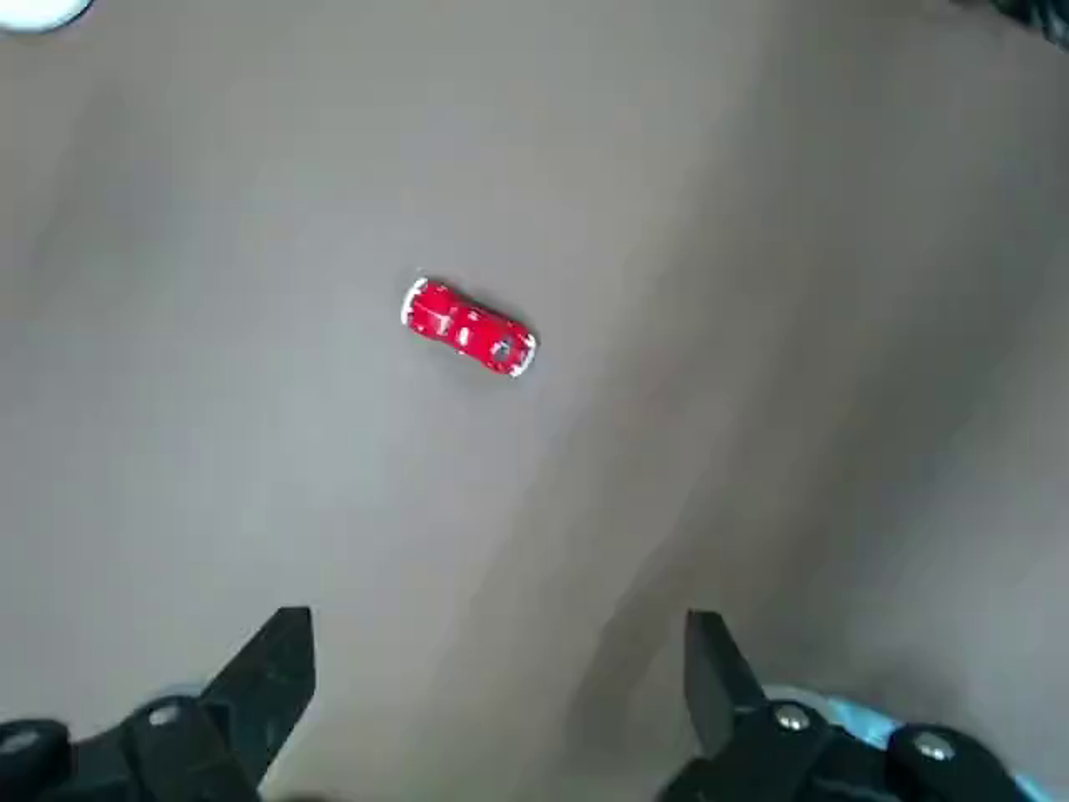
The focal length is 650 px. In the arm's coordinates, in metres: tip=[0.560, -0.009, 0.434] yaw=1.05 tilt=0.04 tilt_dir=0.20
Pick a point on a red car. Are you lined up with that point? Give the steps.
Red car: at (436, 309)
Going straight down, the gripper lands at: (523, 391)
Gap right in the image ≈ -0.072 m
Gap up in the image ≈ 0.074 m
Image right, in the arm's axes = (cos(yaw), sin(yaw)) = (cos(1.05), sin(1.05)) = (0.498, 0.867)
Image up, in the arm's axes = (-sin(yaw), cos(yaw)) = (-0.867, 0.498)
Move = gap right × image right + gap up × image up = -0.072 × (0.498, 0.867) + 0.074 × (-0.867, 0.498) = (-0.100, -0.026) m
Goal = tip + move = (0.560, -0.009) + (-0.100, -0.026) = (0.460, -0.035) m
Distance to move = √((-0.100)² + (-0.026)²) = 0.103 m
Lined up (within 0.02 m)? 0.103 ≥ 0.02, so no
